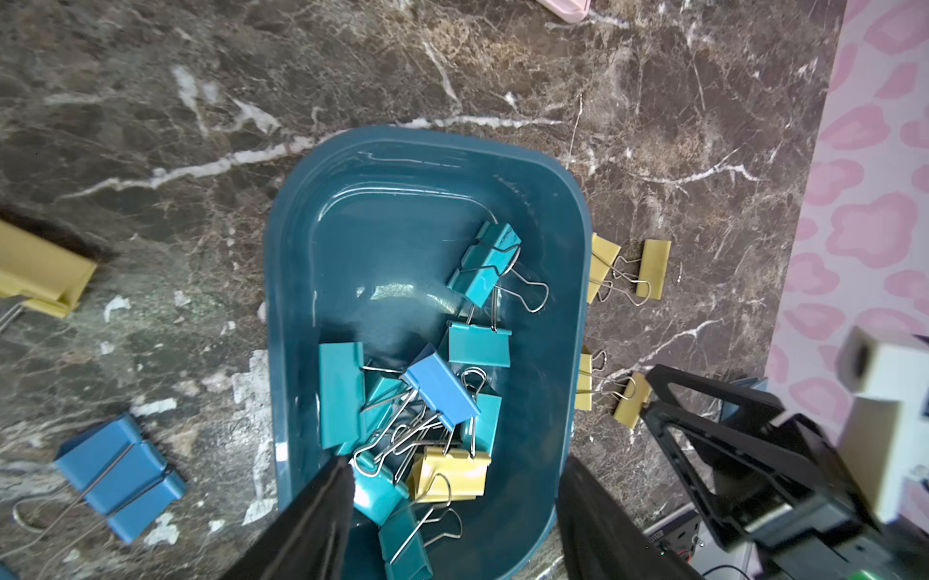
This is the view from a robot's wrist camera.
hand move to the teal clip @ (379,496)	4.8 cm to the left, then 11.8 cm down, then 6.8 cm forward.
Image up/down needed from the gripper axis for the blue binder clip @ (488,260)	Up.
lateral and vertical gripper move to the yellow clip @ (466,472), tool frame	0.9 cm to the right, then 11.9 cm down.
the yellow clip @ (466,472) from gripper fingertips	14.7 cm.
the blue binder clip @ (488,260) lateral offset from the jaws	2.1 cm to the right.
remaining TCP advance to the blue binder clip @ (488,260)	12.5 cm.
